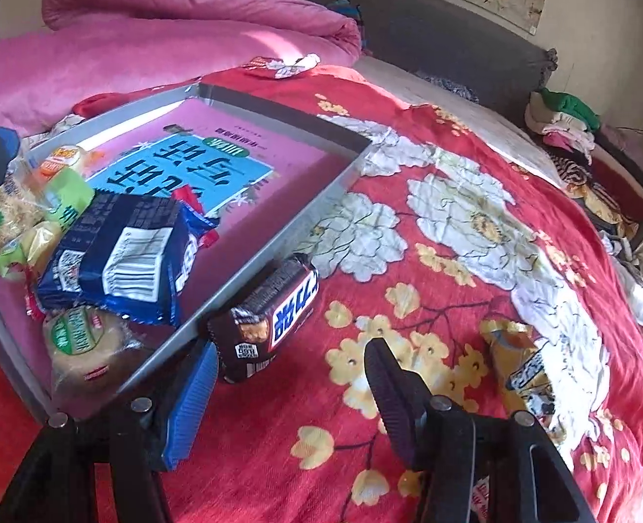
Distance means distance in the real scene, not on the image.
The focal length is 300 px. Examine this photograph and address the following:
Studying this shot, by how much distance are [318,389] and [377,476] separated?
0.158ft

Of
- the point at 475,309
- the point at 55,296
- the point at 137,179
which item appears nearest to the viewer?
the point at 55,296

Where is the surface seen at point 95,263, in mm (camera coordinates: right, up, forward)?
(-81, -1, 87)

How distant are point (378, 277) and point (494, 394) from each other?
0.098 metres

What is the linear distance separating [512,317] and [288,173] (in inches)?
7.93

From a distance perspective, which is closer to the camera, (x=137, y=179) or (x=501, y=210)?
(x=137, y=179)

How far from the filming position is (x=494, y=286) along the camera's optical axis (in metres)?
0.188

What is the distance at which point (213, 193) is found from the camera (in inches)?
7.90

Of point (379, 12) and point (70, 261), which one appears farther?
point (379, 12)

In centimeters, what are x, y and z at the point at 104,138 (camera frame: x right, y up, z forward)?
(-20.7, 12.2, 21.8)

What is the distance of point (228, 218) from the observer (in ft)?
0.610

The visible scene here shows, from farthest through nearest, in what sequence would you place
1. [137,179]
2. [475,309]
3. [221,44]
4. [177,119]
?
1. [221,44]
2. [177,119]
3. [137,179]
4. [475,309]

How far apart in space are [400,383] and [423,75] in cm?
187.5

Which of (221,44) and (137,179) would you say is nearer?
(137,179)

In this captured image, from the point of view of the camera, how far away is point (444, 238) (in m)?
0.226

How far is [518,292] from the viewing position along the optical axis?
7.45 inches

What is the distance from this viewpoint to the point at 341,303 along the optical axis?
6.33 inches

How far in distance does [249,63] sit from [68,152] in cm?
40.4

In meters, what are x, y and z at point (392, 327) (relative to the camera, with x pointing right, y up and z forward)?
(0.038, -0.035, 0.155)

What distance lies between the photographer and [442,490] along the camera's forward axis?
4.6cm

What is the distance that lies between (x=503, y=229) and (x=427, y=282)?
15.1cm

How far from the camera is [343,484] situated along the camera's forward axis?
3.85 inches

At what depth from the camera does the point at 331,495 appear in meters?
0.093
